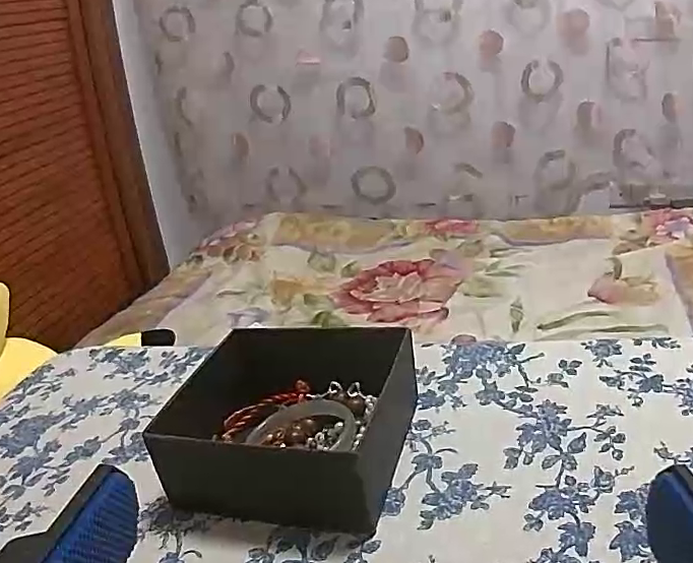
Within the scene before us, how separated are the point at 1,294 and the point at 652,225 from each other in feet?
4.335

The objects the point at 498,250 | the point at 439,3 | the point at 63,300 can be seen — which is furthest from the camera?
the point at 439,3

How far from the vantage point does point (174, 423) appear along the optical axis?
361mm

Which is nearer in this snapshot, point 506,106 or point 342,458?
point 342,458

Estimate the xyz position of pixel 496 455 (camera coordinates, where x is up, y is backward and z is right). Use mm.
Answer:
(-103, -352, 88)

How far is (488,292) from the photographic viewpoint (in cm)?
119.1

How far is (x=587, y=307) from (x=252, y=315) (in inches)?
25.17

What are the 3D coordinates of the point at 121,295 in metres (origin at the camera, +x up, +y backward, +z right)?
(-0.031, -1.448, -0.545)

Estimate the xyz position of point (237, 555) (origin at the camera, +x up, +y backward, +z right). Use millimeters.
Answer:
(-147, -312, -61)

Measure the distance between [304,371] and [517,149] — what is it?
6.130ft

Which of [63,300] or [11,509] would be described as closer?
[11,509]

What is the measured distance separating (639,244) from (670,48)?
1001 millimetres

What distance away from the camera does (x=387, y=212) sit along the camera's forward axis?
231.7cm

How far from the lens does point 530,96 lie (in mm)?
2021

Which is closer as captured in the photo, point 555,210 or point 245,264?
point 245,264

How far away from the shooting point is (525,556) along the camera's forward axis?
0.907 ft

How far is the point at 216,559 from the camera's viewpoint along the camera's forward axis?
310mm

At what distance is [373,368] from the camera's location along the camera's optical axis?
0.408 metres

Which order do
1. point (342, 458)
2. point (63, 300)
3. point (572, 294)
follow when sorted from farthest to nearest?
1. point (63, 300)
2. point (572, 294)
3. point (342, 458)

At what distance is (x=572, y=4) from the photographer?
1856 mm

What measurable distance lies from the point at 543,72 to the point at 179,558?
79.60 inches

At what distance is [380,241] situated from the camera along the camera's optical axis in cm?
153.0

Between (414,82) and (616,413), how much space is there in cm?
190.2
